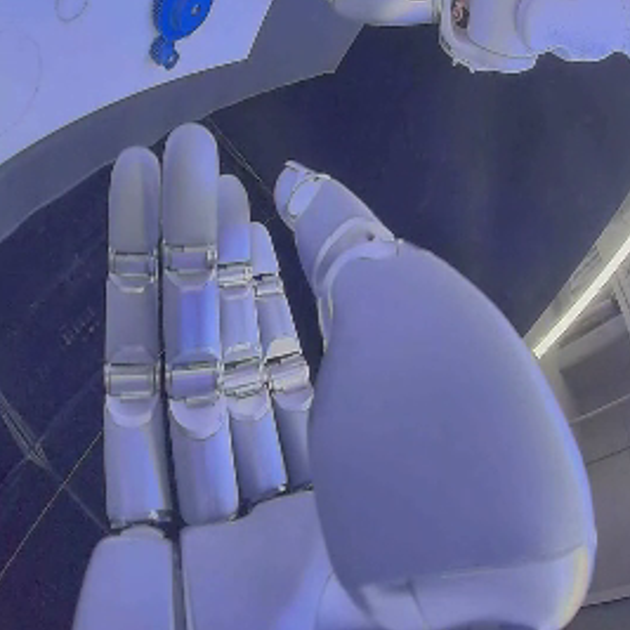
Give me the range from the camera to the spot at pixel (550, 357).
~233.4 centimetres

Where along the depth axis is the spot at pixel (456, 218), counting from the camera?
~98.8 centimetres

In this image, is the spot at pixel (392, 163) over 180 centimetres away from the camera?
No

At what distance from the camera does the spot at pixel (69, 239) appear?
~64.3 centimetres

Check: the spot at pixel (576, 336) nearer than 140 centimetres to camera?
No

